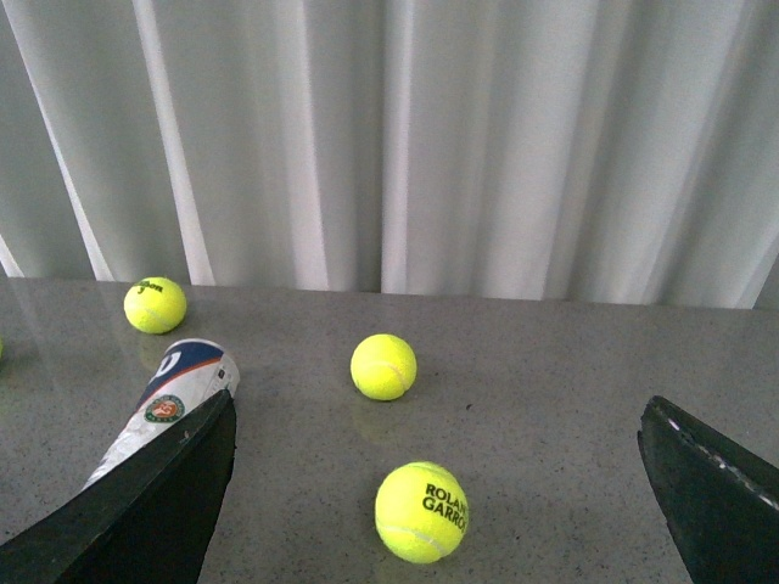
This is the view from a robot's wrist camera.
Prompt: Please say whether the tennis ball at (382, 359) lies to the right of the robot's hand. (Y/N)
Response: N.

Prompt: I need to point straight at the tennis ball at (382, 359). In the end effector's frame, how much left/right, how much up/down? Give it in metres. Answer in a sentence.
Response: The in-plane displacement from the gripper axis to the tennis ball at (382, 359) amounts to 0.016 m to the left and 0.223 m down.

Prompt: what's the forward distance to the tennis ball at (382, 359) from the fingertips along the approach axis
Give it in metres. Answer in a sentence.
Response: Only counting the approach direction, the tennis ball at (382, 359) is forward of the fingertip plane by 0.309 m.

